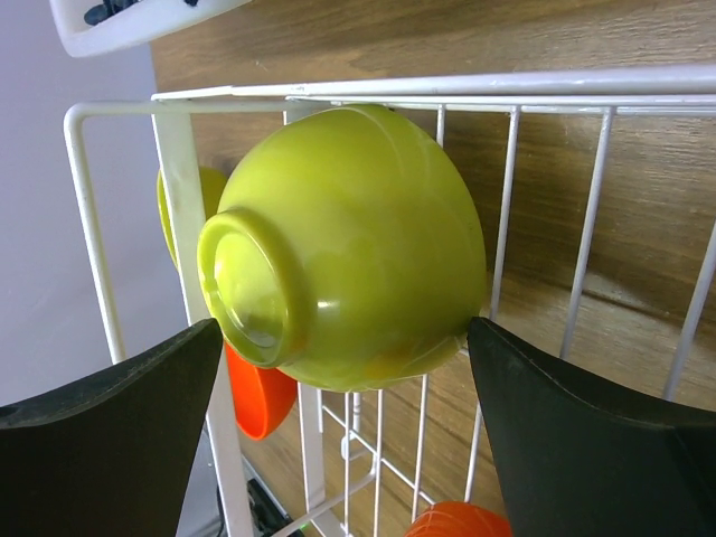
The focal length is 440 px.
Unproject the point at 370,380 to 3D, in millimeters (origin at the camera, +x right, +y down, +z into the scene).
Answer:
(3, 36, 145)

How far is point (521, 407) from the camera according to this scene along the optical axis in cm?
10.0

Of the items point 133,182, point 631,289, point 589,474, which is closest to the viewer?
point 589,474

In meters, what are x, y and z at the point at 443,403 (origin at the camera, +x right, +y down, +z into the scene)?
(0.046, 0.073, 0.242)

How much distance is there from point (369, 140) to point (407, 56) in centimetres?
9.0

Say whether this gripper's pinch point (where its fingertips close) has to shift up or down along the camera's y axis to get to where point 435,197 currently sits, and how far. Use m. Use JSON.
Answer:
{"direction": "up", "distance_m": 0.042}

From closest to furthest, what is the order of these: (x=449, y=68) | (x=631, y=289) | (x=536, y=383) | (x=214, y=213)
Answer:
(x=536, y=383) → (x=631, y=289) → (x=449, y=68) → (x=214, y=213)

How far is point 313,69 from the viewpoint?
10.19 inches

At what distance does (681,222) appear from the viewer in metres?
0.13

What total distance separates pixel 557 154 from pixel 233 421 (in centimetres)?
19.3

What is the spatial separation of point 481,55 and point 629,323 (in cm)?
11.6

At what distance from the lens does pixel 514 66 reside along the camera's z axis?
16.3 centimetres

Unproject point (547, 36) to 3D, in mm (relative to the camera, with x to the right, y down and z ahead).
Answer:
(65, -82, 151)

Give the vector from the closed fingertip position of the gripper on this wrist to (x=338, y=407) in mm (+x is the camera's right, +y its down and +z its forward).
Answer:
(-11, 86, 190)

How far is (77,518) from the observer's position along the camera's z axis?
75 millimetres

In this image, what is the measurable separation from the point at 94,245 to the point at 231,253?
5.5 cm

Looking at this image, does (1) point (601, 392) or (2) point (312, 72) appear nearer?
(1) point (601, 392)

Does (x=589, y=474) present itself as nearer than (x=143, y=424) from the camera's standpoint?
Yes

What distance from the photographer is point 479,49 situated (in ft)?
0.57

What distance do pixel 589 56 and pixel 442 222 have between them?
0.07 meters

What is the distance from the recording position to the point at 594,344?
166 mm

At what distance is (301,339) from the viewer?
0.432 ft

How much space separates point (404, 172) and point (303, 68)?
0.17 metres

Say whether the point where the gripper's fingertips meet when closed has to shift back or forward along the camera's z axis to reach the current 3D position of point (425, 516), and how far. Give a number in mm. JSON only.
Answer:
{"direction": "forward", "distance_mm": 39}

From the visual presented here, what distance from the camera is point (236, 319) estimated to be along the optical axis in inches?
5.85

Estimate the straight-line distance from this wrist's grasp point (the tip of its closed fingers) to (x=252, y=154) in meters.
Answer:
0.07

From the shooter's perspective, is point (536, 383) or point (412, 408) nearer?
point (536, 383)
